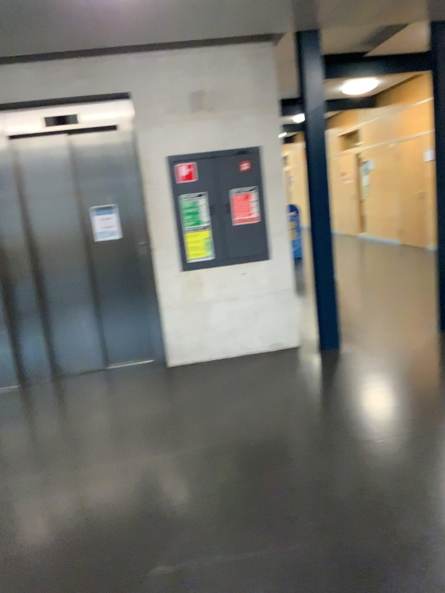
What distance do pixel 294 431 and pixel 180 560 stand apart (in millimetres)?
1138

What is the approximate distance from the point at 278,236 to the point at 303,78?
1.27 metres

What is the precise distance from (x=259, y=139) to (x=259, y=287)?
49.4 inches

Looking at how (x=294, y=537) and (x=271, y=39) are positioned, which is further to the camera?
(x=271, y=39)

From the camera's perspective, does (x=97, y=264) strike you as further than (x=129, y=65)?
Yes

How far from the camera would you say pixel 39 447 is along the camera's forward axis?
10.2 ft

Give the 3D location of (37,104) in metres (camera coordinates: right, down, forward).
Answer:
(-1.47, -1.48, 3.95)

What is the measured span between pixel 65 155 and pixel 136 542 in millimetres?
3178

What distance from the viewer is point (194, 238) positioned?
4.21m

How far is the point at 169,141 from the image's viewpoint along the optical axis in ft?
13.3

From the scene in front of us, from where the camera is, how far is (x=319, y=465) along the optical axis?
8.34 feet

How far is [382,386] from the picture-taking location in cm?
336

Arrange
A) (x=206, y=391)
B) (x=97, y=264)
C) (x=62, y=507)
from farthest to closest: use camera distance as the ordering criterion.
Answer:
(x=97, y=264), (x=206, y=391), (x=62, y=507)

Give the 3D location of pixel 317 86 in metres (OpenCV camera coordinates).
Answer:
(0.76, -1.61, 3.91)

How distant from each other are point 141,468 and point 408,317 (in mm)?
2951

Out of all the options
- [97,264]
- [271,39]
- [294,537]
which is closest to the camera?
[294,537]

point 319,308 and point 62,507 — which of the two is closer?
point 62,507

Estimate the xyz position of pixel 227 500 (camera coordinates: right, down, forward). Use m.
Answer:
(0.03, 1.00, 2.35)

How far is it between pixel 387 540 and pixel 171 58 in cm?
358

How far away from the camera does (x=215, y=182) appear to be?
4.14 m

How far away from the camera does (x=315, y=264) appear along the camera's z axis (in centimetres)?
422

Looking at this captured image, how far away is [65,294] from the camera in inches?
172

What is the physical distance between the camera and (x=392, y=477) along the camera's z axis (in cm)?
237
